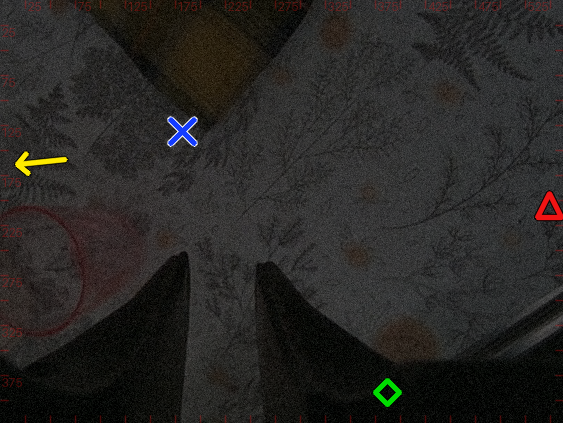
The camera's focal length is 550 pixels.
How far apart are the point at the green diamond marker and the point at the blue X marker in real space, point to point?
About 36.7 centimetres apart.
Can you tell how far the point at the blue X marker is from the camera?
The camera is 39.3 centimetres from the point at the blue X marker.
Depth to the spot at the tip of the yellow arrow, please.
40.5 centimetres, roughly.
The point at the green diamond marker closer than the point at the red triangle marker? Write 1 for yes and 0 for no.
1
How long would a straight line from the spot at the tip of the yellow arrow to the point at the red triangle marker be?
37.0 centimetres or so.
